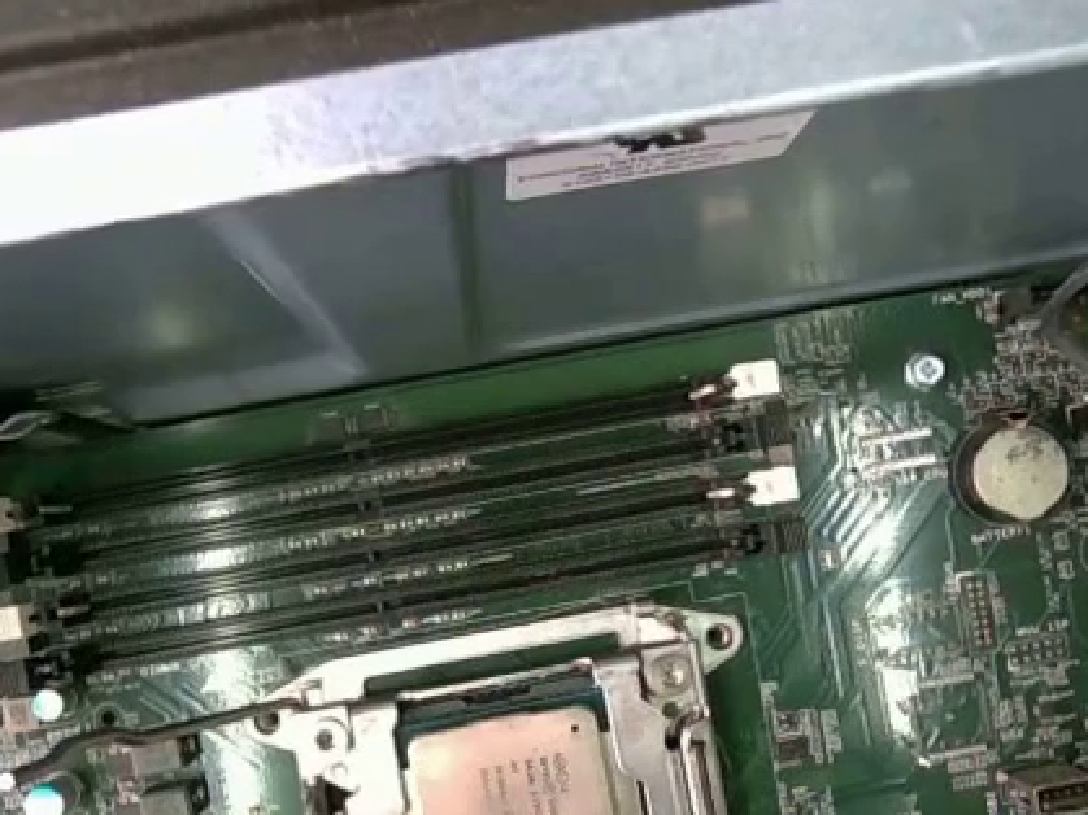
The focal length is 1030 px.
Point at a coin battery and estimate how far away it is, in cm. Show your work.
Position in the image: (1006, 463)
Edges: (951, 467), (1071, 467)
Size in pixels = 1071 - 951 = 120 px
True size ≈ 2.4 cm
Depth = focal length · true size / size in pixels = 1030 · 2.4 / 120 = 20.6 cm
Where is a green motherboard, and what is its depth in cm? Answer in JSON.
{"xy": [923, 668], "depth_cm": 21.7}
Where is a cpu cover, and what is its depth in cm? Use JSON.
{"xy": [697, 782], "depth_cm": 20.8}
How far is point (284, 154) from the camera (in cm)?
6.2
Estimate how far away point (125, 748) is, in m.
0.211
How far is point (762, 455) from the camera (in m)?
0.206
